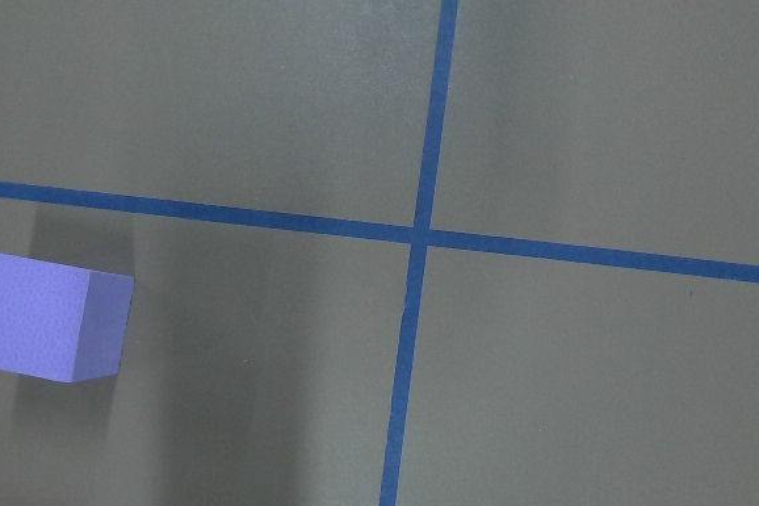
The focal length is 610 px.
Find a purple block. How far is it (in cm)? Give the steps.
Location: (47, 321)
Edge pixels: (38, 376), (58, 265)
Apparent size = √((58 - 38)² + (376 - 265)²) = 113 px
True size ≈ 5.9 cm
Distance from the camera = focal length · true size / apparent size = 610 · 5.9 / 113 = 31.8 cm
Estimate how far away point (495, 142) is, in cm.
36.5
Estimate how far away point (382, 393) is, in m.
0.371
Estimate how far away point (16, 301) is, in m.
0.319
